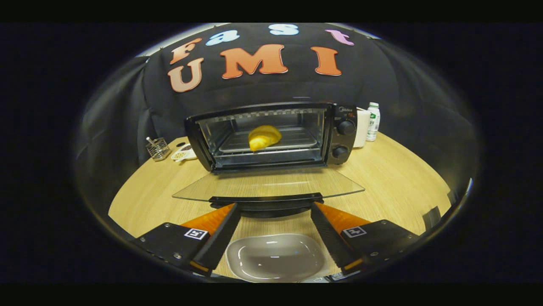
Q1. Depth estimate for the black toaster oven at [339, 127], please. Answer in meters. Leave out the unit.
A1. 0.255

Q2. how far the yellow bread roll at [264, 137] from the empty grey dish at [275, 257]
Answer in meters. Leave out the unit.
A2. 0.274

Q3. In the actual world, the white container at [361, 127] is how far from pixel [205, 128] (meters)? Leave out the unit.
A3. 0.444

Q4. From this vantage point, how far off is pixel [290, 225] (meters)? Leave out the unit.
A4. 0.211

